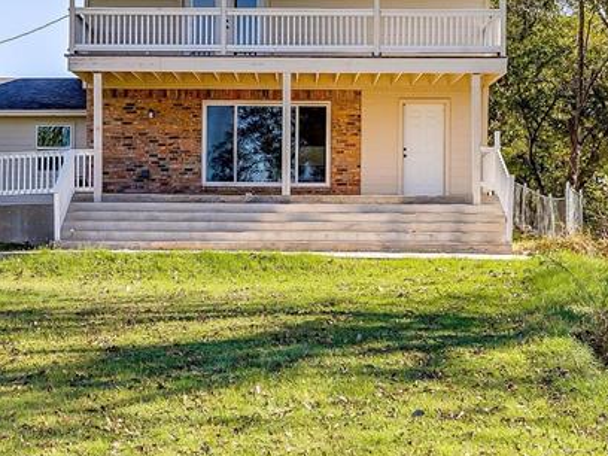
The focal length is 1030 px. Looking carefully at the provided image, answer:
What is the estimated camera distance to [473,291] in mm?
13566

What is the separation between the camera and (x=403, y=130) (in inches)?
863

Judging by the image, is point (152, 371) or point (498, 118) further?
point (498, 118)

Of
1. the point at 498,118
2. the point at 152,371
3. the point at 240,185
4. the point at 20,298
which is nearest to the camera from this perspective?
the point at 152,371

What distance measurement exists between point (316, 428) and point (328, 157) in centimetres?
1484

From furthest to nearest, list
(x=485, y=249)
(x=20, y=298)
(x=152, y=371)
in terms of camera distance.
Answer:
1. (x=485, y=249)
2. (x=20, y=298)
3. (x=152, y=371)

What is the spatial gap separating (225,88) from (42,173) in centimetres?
465

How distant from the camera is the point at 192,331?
10.8 meters

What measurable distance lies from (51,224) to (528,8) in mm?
15776

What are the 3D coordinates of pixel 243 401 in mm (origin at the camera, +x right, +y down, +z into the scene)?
(-479, 1377, 8090)

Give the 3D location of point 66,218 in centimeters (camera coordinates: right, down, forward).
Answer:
(-429, -17, 1845)

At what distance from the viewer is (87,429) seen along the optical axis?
7321mm

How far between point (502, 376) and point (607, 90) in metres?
24.0

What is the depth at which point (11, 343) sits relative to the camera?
10.1 meters

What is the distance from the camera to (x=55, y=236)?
59.0 feet

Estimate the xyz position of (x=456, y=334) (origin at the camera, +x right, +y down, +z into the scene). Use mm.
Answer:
(1601, 1121, 10779)

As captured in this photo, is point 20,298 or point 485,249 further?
point 485,249

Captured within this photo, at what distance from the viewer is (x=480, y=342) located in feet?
34.2

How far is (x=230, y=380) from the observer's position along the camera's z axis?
28.6 ft

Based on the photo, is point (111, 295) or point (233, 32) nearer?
point (111, 295)

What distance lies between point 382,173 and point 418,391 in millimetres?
13625

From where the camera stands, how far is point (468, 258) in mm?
17063

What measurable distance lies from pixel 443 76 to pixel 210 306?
35.7ft
